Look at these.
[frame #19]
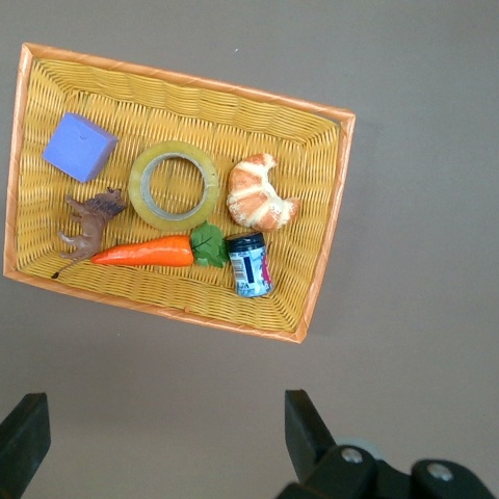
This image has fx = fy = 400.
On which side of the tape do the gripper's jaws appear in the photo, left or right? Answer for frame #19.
Right.
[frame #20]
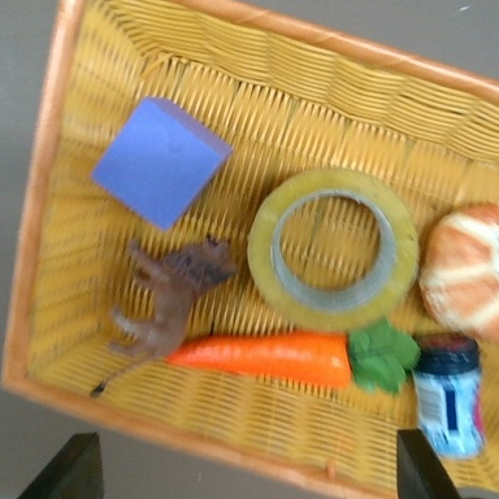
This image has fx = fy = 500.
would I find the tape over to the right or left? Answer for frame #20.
Right.
